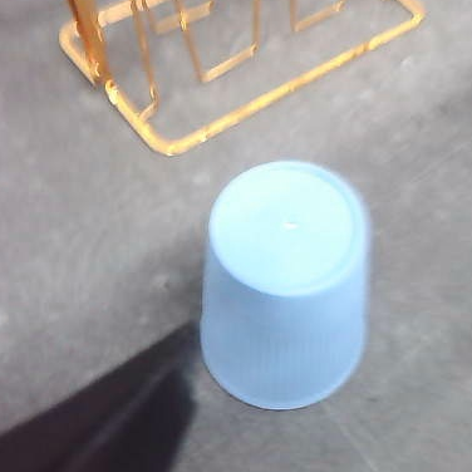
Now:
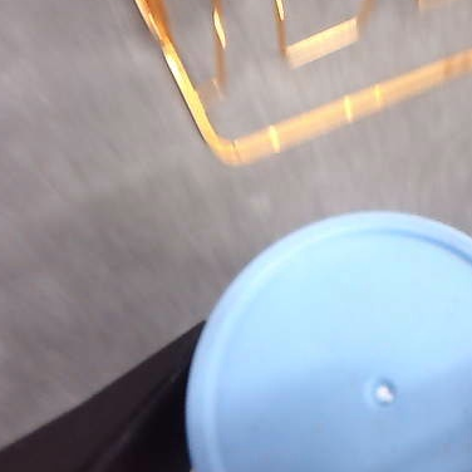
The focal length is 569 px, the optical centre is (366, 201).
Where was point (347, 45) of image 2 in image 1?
[248, 66]
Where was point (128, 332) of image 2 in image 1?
[113, 287]
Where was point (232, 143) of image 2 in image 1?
[172, 144]
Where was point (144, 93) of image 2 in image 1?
[97, 125]
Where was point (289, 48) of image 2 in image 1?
[204, 75]
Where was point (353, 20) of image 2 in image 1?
[250, 50]
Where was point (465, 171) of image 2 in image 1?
[360, 130]
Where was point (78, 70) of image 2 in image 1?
[42, 120]
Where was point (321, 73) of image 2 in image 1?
[233, 87]
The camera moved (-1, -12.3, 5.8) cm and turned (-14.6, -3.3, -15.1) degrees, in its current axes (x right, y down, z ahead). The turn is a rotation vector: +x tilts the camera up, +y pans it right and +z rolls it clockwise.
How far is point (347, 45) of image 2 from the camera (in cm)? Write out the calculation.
Same point in image 1: (248, 66)
Lens distortion: small
With the camera's turn undone = (248, 66) rotated by (14.6, 3.3, 15.1) degrees = (334, -123)
Disparity in y = -123 − 45 = -168 px
Pixels from centre = -123 − 201 = -324 px
Depth = (focal length × move down − pixels from centre × move ahead) ÷ disparity = (569 × (-12.3) − (-324) × 5.8) ÷ (-168) = (-6998.7 − (-1879.2)) ÷ (-168) = -5119.5 ÷ (-168) = 30.5 cm
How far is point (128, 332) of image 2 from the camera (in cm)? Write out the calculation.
Same point in image 1: (113, 287)
Lens distortion: small
With the camera's turn undone = (113, 287) rotated by (14.6, 3.3, 15.1) degrees = (155, 79)
Disparity in y = 79 − 332 = -253 px
Pixels from centre = 79 − 201 = -122 px
Depth = (focal length × move down − pixels from centre × move ahead) ÷ disparity = (569 × (-12.3) − (-122) × 5.8) ÷ (-253) = (-6998.7 − (-707.6)) ÷ (-253) = -6291.1 ÷ (-253) = 24.9 cm
